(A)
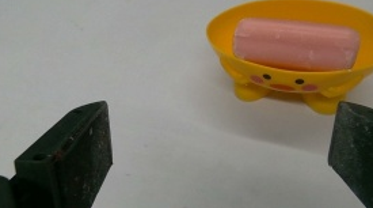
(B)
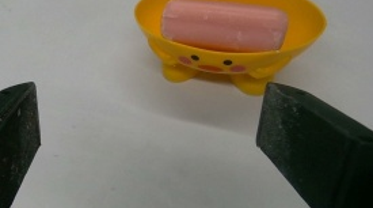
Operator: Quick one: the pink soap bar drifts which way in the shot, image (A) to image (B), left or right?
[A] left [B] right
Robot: [A] left
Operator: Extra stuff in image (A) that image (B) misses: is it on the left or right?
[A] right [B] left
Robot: [B] left
